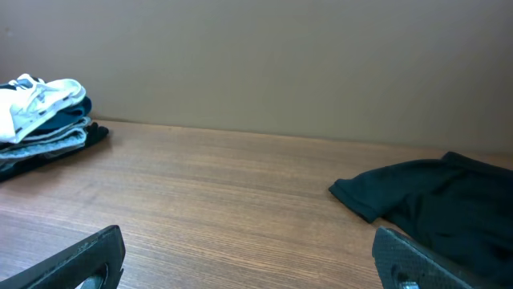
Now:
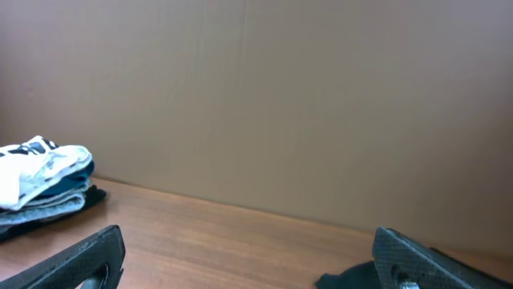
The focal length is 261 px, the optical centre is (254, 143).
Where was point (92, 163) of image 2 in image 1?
[88, 99]
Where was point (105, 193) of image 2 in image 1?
[107, 131]
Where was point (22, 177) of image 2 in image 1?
[13, 110]
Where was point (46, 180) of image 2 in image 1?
[40, 113]
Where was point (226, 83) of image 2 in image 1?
out of view
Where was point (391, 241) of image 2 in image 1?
on the gripper
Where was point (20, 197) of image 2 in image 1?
[17, 131]
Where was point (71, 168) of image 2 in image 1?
[65, 101]
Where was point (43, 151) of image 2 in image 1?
[31, 86]
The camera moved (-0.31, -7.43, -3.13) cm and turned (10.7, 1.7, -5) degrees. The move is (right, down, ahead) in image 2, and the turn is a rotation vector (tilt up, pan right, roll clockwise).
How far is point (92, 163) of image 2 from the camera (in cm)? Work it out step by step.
Same point in image 1: (88, 99)
Lens distortion: small
Corrected for the turn = (88, 99) rotated by (-10.7, -1.7, 5) degrees = (83, 133)
Shift in y = 133 − 163 = -30 px
Pixels from centre = 133 − 143 = -10 px
Depth = (focal length × move down − pixels from centre × move ahead) ÷ shift = (261 × (-7.43) − (-10) × (-3.13)) ÷ (-30) = (-1939.23 − 31.3) ÷ (-30) = -1970.53 ÷ (-30) = 65.7 cm
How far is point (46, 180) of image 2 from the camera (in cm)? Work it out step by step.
Same point in image 1: (40, 113)
Lens distortion: small
Corrected for the turn = (40, 113) rotated by (-10.7, -1.7, 5) degrees = (31, 143)
Shift in y = 143 − 180 = -37 px
Pixels from centre = 143 − 143 = 0 px
Depth = (focal length × move down − pixels from centre × move ahead) ÷ shift = (261 × (-7.43) − 0 × (-3.13)) ÷ (-37) = (-1939.23 − 0) ÷ (-37) = -1939.23 ÷ (-37) = 52.4 cm
